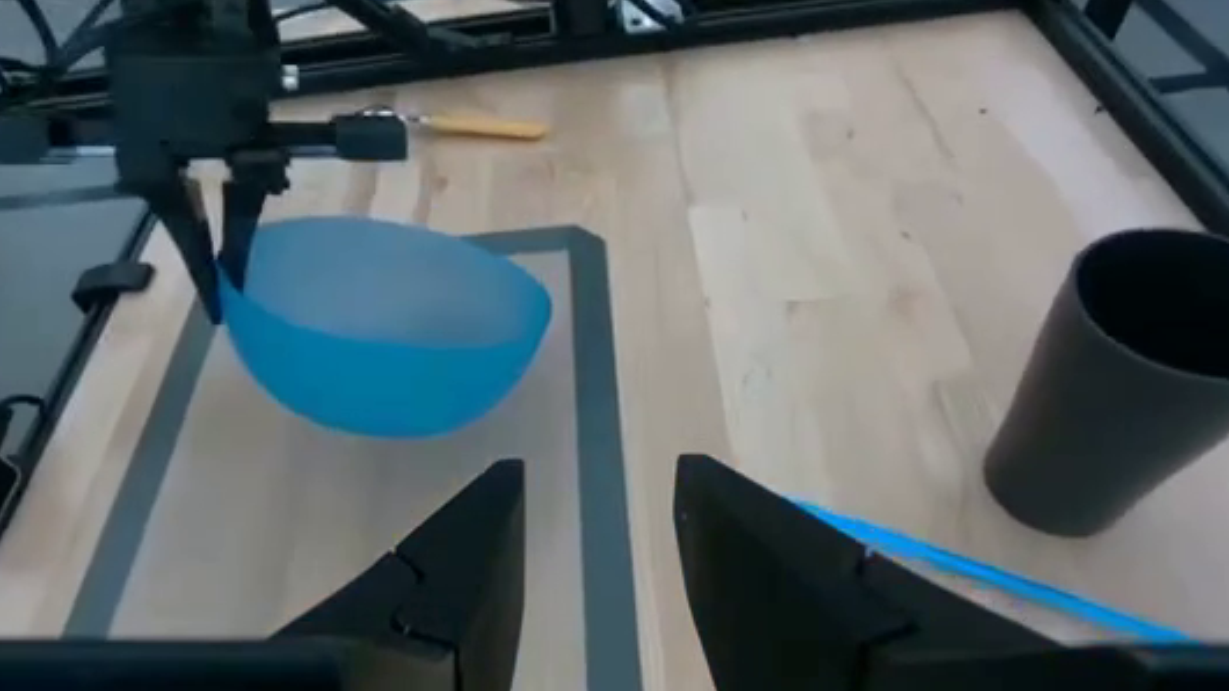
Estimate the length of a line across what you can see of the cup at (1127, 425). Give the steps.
Real size ≈ 13.8 cm
Opposite edges: (1079, 537), (1210, 235)
Size in pixels = √((1210 − 1079)² + (537 − 235)²) = 329 px
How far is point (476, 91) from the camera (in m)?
0.665
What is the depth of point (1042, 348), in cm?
29.8
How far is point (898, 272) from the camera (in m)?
0.461
